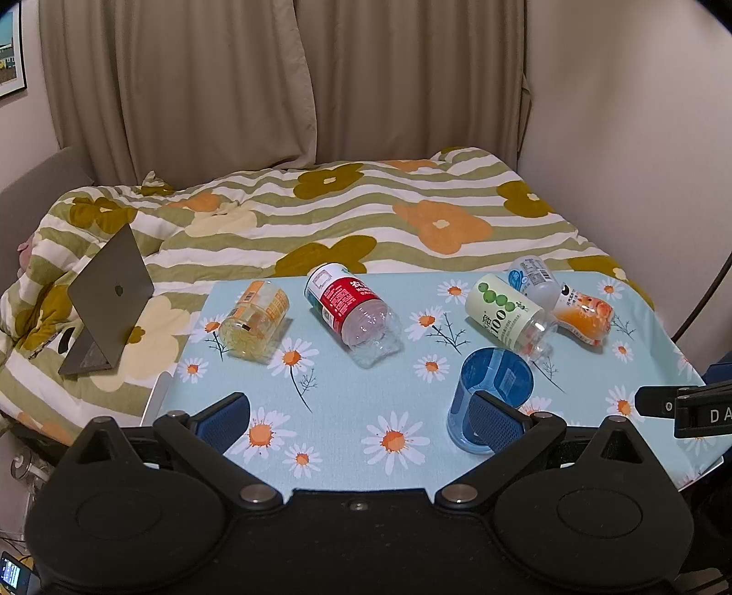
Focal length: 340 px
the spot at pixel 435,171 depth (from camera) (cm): 124.7
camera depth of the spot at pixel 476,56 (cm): 109.9
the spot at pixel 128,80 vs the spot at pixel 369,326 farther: spot at pixel 128,80
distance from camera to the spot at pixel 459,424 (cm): 28.3
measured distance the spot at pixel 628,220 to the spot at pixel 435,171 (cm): 76.3
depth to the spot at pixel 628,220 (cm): 77.8
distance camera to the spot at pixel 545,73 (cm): 94.2
